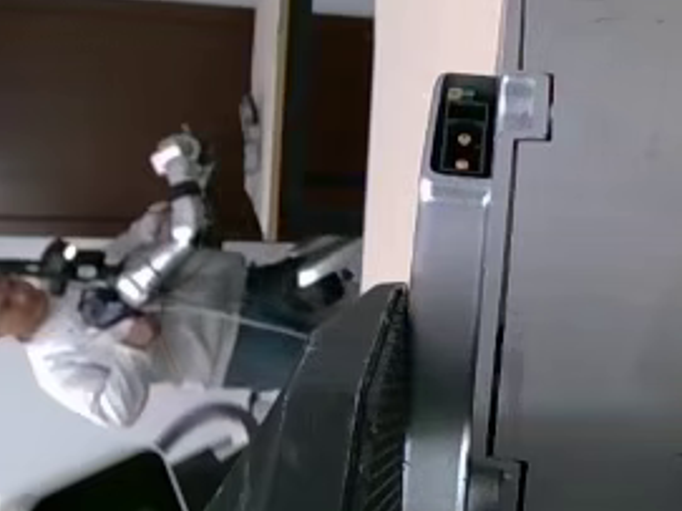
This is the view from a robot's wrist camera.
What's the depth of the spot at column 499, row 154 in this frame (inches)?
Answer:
Somewhere near 3.5 inches.
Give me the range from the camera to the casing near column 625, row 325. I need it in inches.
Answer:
About 3.3 inches.
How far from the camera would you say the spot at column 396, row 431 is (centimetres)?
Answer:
The spot at column 396, row 431 sits about 9.0 centimetres away.
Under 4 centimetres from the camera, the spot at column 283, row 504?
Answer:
no
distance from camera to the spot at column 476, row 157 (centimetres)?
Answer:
9.3 centimetres from the camera.
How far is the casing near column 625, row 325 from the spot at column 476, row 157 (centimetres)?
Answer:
~2.1 centimetres
